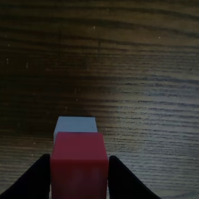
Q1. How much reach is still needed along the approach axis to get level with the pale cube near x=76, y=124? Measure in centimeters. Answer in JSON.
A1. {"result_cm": 2.5}

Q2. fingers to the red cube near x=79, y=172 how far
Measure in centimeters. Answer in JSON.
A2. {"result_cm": 2.0}

